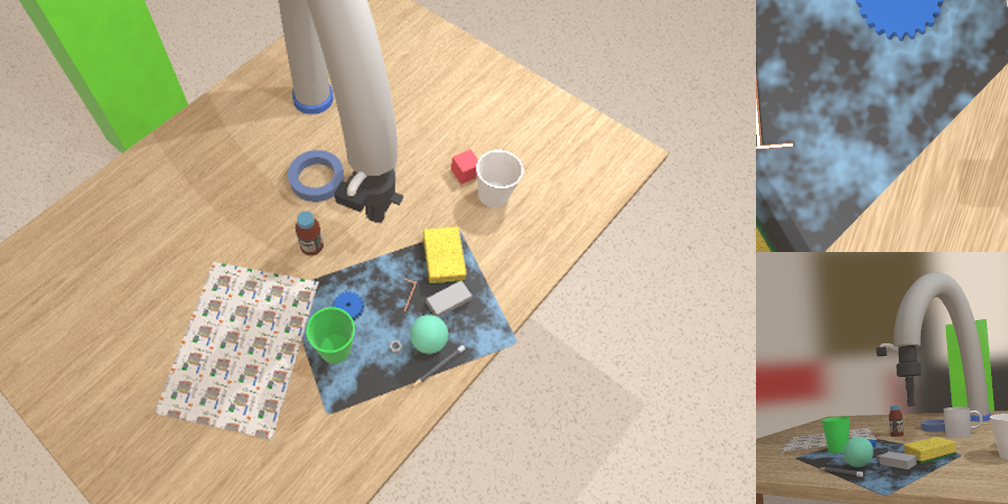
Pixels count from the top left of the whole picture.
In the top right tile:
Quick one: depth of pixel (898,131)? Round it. 26cm
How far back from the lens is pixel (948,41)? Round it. 25cm
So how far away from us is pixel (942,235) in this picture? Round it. 26cm
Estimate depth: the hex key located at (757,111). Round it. 26cm
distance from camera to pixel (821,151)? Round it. 26cm
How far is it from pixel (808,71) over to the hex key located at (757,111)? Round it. 4cm
